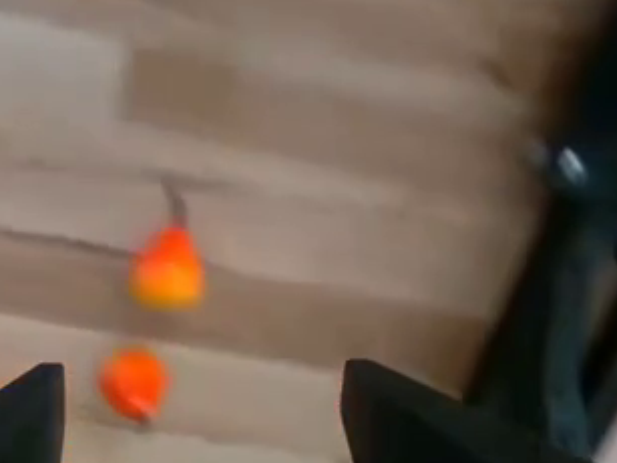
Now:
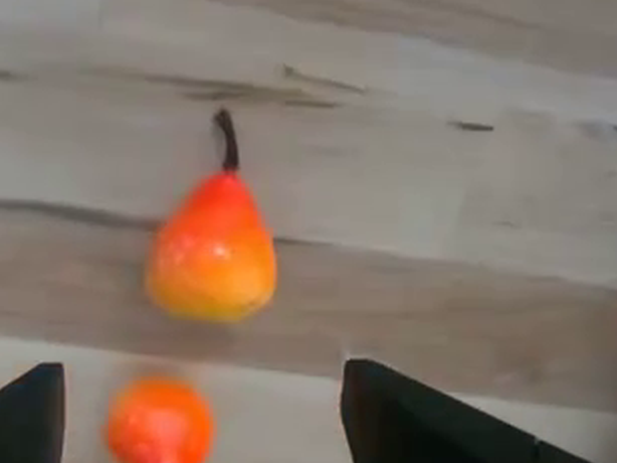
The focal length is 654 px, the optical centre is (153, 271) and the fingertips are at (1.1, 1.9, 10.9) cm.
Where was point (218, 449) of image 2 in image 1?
[170, 402]
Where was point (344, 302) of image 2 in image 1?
[246, 306]
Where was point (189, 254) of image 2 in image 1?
[154, 273]
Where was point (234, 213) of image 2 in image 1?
[181, 250]
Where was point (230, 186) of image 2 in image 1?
[178, 234]
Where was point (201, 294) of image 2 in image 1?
[161, 297]
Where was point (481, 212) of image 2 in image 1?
[324, 254]
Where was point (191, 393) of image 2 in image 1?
[154, 361]
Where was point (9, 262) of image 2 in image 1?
[47, 273]
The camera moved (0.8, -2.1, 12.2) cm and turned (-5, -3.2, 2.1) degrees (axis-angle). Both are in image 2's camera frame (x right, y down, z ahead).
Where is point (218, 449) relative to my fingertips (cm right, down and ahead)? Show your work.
In image 1: (170, 402)
Lens distortion: small
Corrected for the turn = (170, 402) rotated by (5, 3.2, -2.1) degrees = (210, 342)
Parallax in y = 342 - 449 = -107 px
Pixels from centre = 342 - 271 = 71 px
Depth = (focal length * move down - pixels from centre * move ahead) / parallax = (654 * (-2.1) - 71 * 12.2) / (-107) = (-1373.4 - 866.2) / (-107) = -2239.6 / (-107) = 20.9 cm
Right of the camera = (x - centre x) * depth / focal length = (218 - 153) * 20.9 / 654 = 2.1 cm
Down from the camera = (y - centre y) * depth / focal length = (449 - 271) * 20.9 / 654 = 5.7 cm
From the fingertips = (right, down, depth) - fingertips = (2.1, 5.7, 20.9) - (1.1, 1.9, 10.9) = (1.0, 3.8, 10.0) cm
Between the fingers? no
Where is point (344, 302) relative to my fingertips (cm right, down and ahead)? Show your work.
In image 1: (246, 306)
Lens distortion: small
Corrected for the turn = (246, 306) rotated by (5, 3.2, -2.1) degrees = (284, 245)
Parallax in x = 284 - 344 = -60 px
Pixels from centre = 284 - 153 = 131 px
Depth = (focal length * move right - pixels from centre * move ahead) / parallax = (654 * 0.8 - 131 * 12.2) / (-60) = (523.2 - 1598.2) / (-60) = -1075 / (-60) = 17.9 cm
Right of the camera = (x - centre x) * depth / focal length = (344 - 153) * 17.9 / 654 = 5.2 cm
Down from the camera = (y - centre y) * depth / focal length = (302 - 271) * 17.9 / 654 = 0.8 cm
From the fingertips = (right, down, depth) - fingertips = (5.2, 0.8, 17.9) - (1.1, 1.9, 10.9) = (4.1, -1.1, 7.0) cm
Between the fingers? no
